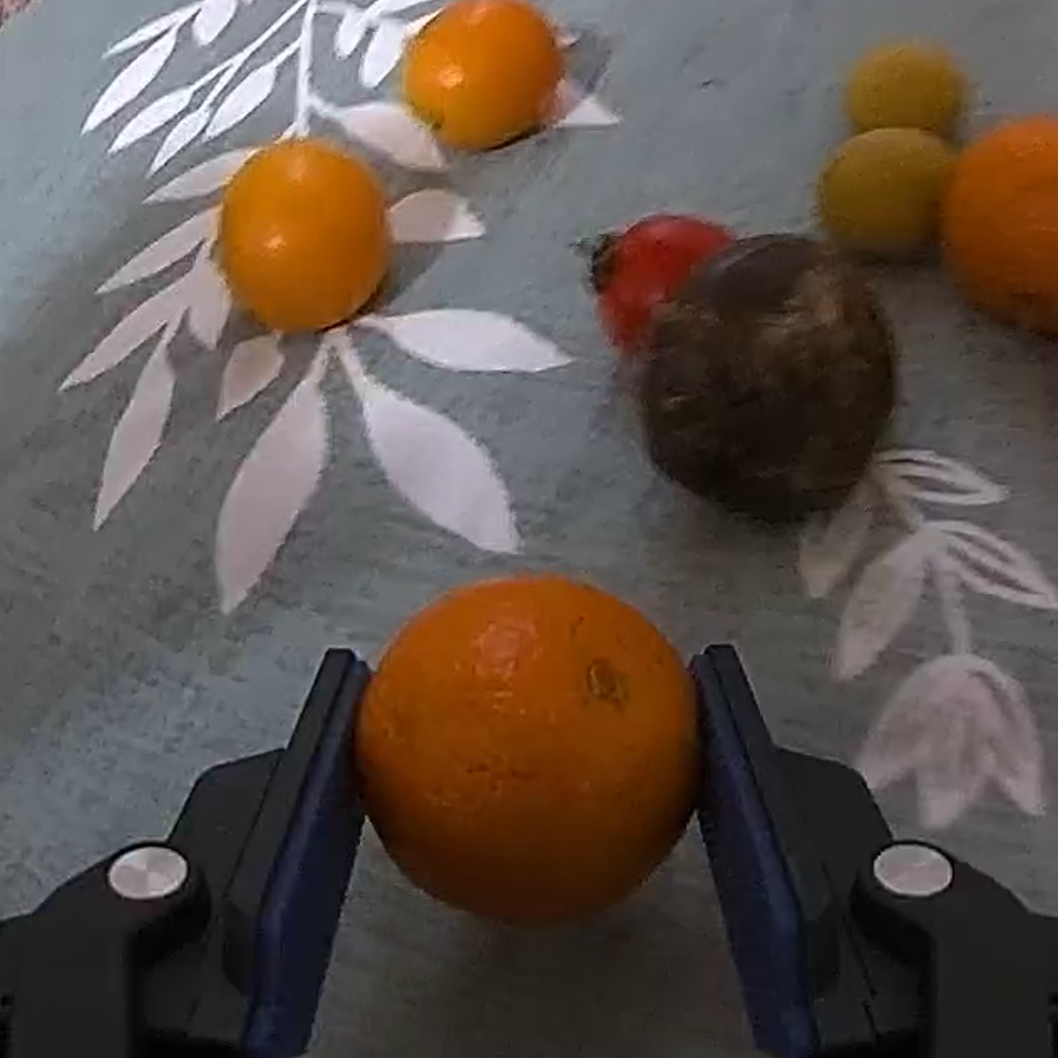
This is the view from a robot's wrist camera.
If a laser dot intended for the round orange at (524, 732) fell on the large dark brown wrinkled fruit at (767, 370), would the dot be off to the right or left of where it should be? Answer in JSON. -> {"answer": "right"}
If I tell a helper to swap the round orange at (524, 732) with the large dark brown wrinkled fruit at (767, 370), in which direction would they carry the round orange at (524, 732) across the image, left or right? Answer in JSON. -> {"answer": "right"}
